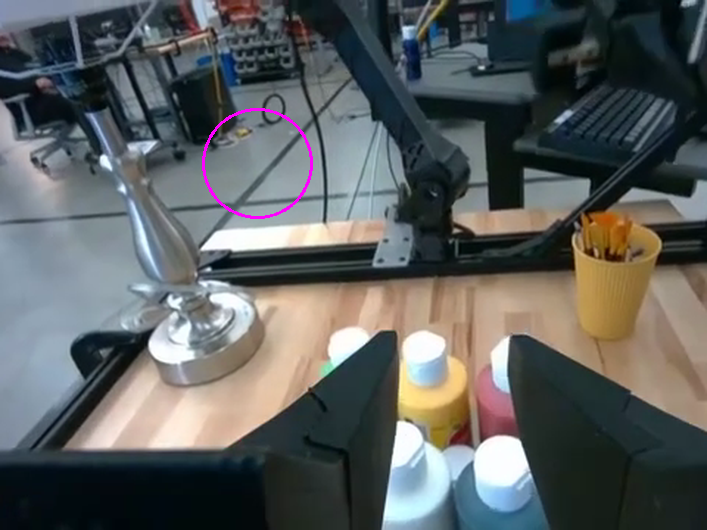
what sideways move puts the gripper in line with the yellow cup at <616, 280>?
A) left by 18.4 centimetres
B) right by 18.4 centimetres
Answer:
B
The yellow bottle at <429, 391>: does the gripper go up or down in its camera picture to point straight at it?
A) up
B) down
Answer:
B
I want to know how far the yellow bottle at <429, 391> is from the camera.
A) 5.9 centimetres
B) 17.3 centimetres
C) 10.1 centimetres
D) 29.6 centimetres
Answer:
D
